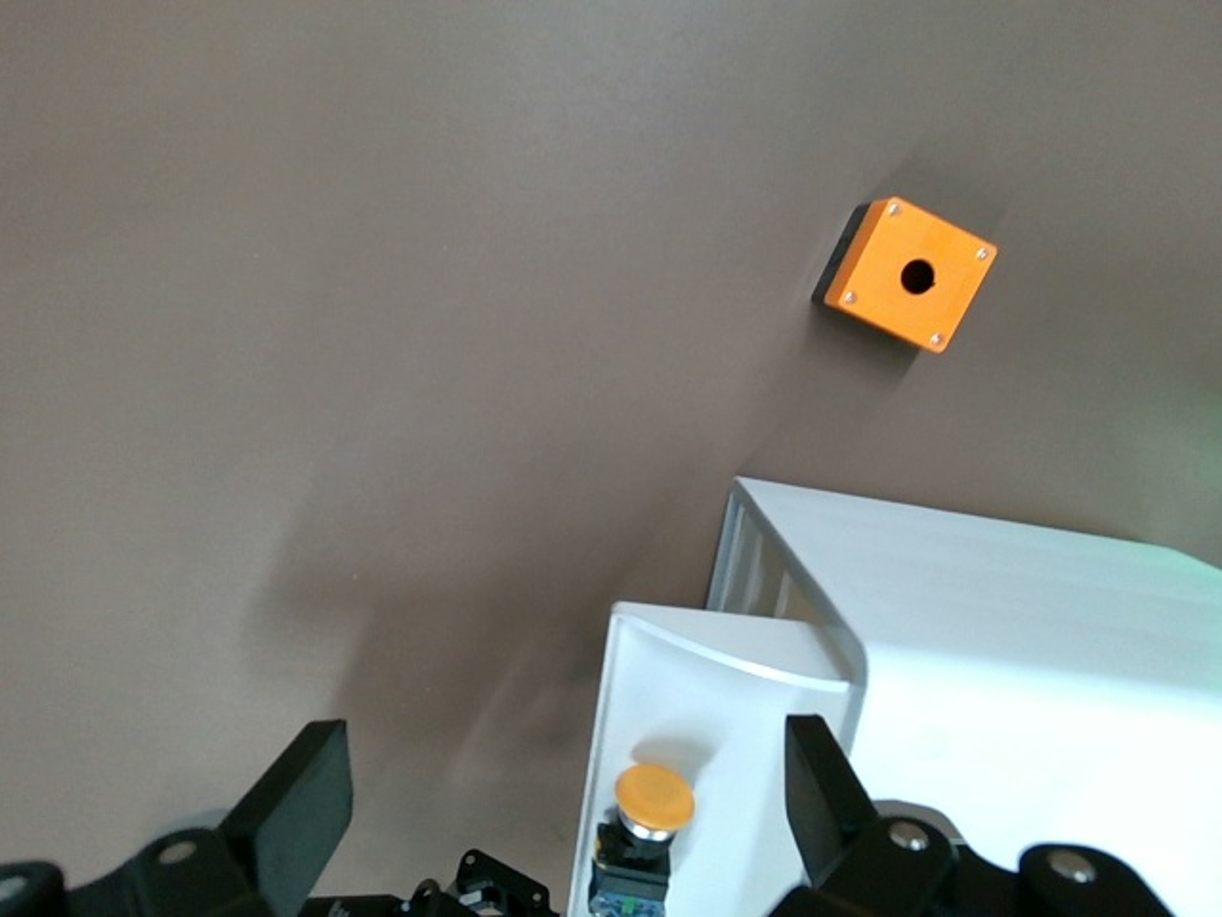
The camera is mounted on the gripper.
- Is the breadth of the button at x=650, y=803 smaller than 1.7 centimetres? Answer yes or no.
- no
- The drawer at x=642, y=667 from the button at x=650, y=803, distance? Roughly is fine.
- about 6 centimetres
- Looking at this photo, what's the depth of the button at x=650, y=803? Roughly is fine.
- about 32 centimetres
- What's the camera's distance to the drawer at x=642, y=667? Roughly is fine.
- about 33 centimetres
